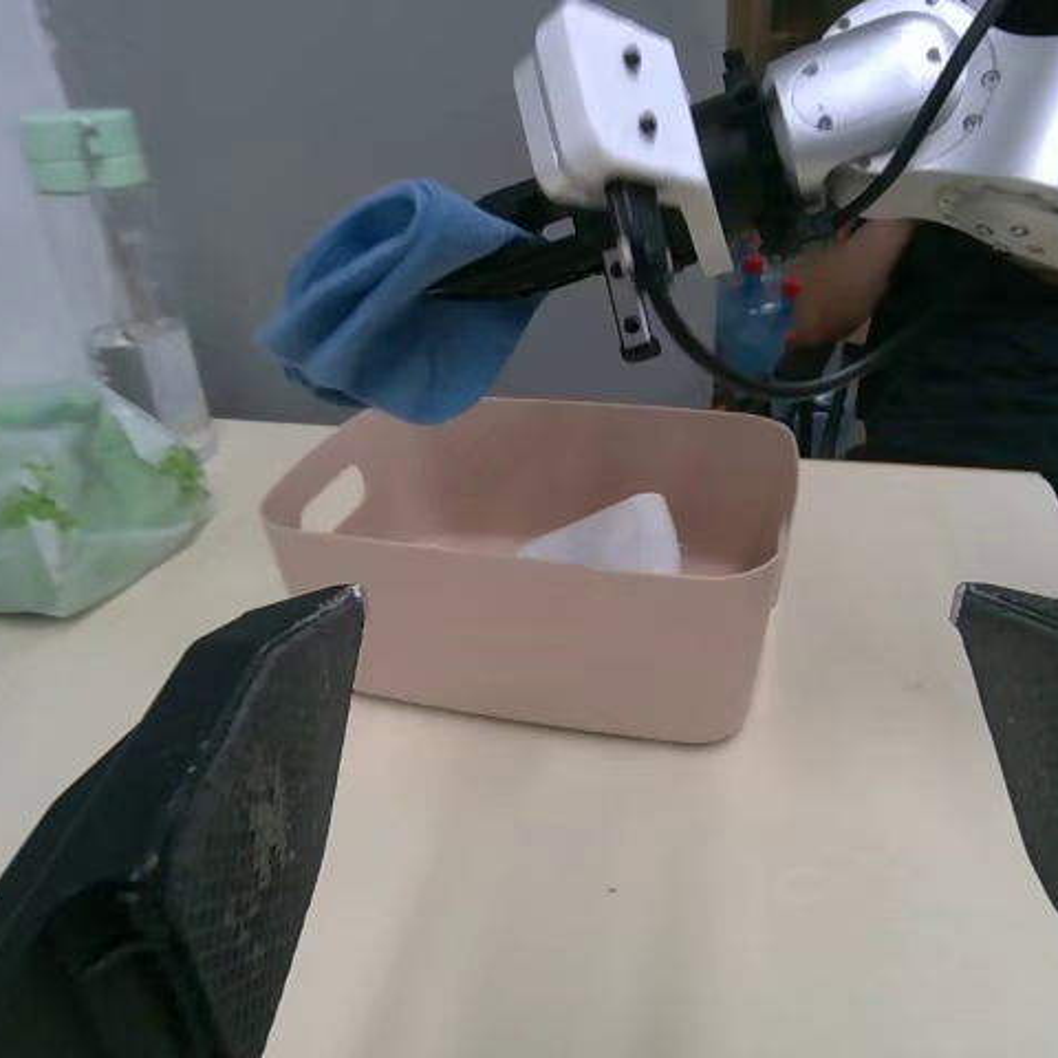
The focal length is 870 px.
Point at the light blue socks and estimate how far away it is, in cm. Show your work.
Pixel: (391, 298)
Edges: (306, 248), (508, 361)
Size in pixels = √((508 - 306)² + (361 - 248)²) = 231 px
True size ≈ 7.9 cm
Depth = focal length × true size / size in pixels = 870 × 7.9 / 231 = 29.8 cm
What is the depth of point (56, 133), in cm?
53.6
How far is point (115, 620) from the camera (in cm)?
50.6
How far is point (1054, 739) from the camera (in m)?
0.08
